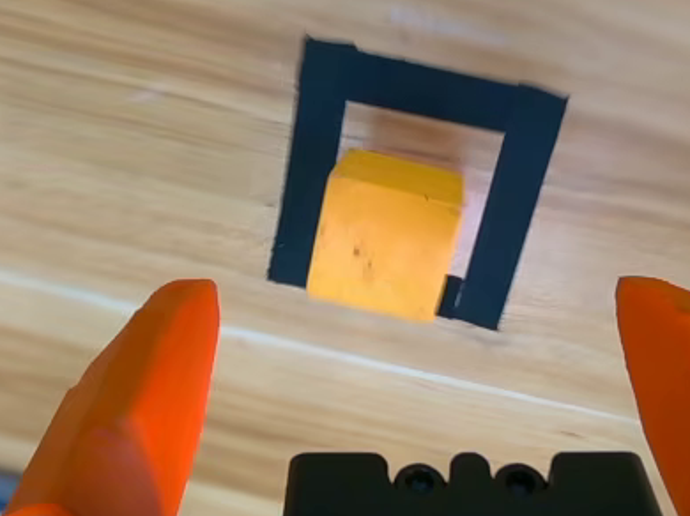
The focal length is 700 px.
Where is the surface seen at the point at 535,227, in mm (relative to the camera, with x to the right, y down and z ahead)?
(77, -12, 276)

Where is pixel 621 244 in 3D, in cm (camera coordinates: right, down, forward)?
(11.2, -0.5, 27.3)

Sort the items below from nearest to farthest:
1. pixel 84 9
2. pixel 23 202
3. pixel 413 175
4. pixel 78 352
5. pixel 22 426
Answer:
pixel 413 175, pixel 84 9, pixel 23 202, pixel 78 352, pixel 22 426

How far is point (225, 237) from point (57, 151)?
0.078m

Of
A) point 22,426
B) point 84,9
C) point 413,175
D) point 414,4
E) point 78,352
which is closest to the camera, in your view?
point 413,175

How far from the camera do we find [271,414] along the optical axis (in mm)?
329

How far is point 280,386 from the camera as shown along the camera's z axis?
322 mm

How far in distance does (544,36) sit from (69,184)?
203mm

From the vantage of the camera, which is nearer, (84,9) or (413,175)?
(413,175)

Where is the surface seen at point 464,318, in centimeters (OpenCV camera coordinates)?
(5.2, 2.6, 29.6)

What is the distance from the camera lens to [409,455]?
1.069 ft

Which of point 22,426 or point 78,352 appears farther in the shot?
point 22,426

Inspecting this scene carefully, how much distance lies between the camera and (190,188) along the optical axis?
29.4 centimetres

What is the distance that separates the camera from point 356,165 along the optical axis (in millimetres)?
224

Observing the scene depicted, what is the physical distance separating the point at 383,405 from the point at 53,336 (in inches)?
6.18

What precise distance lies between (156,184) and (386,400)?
0.454 ft

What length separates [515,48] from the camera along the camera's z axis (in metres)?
0.253

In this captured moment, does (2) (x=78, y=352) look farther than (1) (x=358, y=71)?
Yes

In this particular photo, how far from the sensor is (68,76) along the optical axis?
285 mm

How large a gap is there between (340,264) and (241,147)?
0.317 ft

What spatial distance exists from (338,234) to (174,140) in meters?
0.113

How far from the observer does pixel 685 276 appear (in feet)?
0.898

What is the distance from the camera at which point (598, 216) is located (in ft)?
0.887
